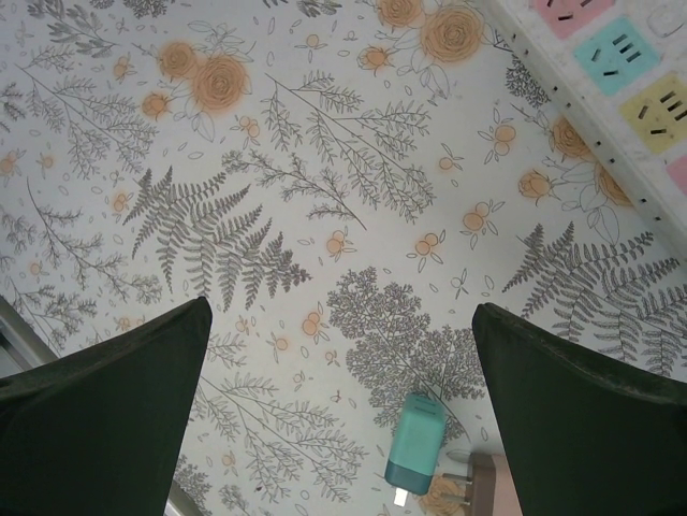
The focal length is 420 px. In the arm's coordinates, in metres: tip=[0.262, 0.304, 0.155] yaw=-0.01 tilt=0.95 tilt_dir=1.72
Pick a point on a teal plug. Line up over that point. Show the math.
Teal plug: pixel (415, 449)
Where the gripper would land: (389, 297)
Offset right in the picture: about 0.020 m
Offset up in the picture: about -0.087 m
Picture right, in the arm's axes = (cos(yaw), sin(yaw)) = (cos(-0.01), sin(-0.01)) = (1.000, -0.010)
Picture up, in the arm's axes = (-sin(yaw), cos(yaw)) = (0.010, 1.000)
Move = offset right * picture right + offset up * picture up = 0.020 * (1.000, -0.010) + (-0.087) * (0.010, 1.000) = (0.019, -0.087) m
Target = tip + move = (0.262, 0.304) + (0.019, -0.087) = (0.281, 0.217) m
Length of the move = sqrt(0.019^2 + (-0.087)^2) = 0.089 m
Lined up to begin with (within 0.02 m)? 0.089 >= 0.02, so no
